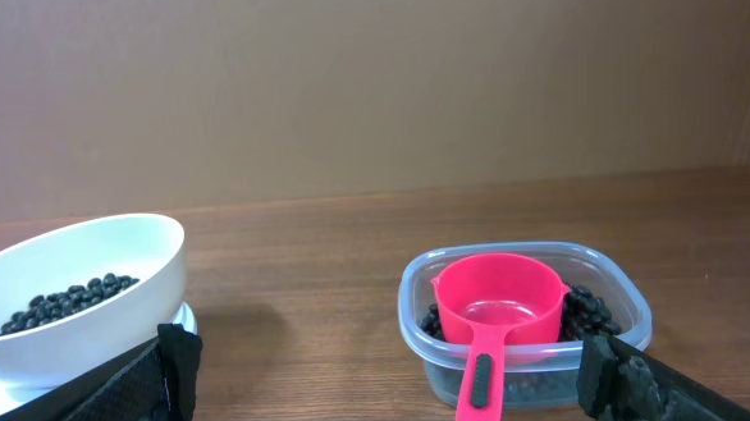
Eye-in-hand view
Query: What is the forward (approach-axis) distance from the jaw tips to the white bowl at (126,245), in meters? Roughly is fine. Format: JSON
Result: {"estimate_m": 0.27}
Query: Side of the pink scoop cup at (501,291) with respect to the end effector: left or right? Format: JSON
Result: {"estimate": "right"}
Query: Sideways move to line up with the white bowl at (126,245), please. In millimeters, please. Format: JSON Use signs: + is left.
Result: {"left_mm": 253}
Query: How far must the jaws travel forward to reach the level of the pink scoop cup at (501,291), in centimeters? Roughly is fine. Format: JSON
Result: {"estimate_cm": 20}
